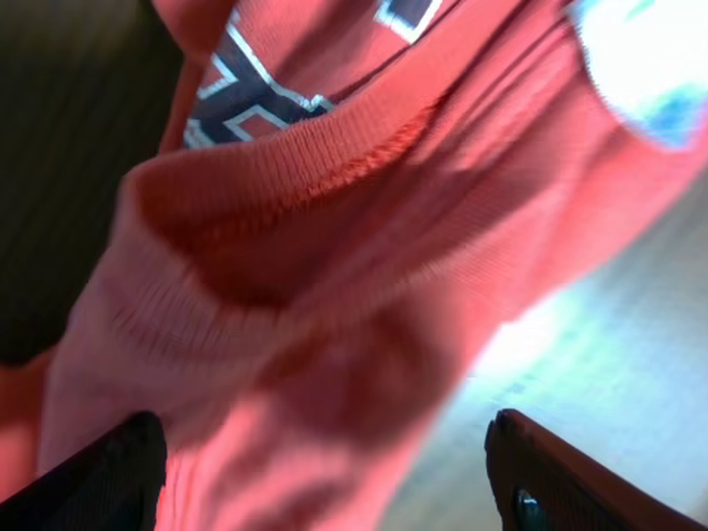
Along the approach direction, how far is the coral fabric at column 332, row 248 past the fingertips? [centimeters]

4.5 cm

how about the coral fabric at column 332, row 248, up or down from the gripper's centerline in the gripper cam?

up

Relative to my fingertips, how far to the side is the coral fabric at column 332, row 248? [centimeters]

right by 0.2 cm

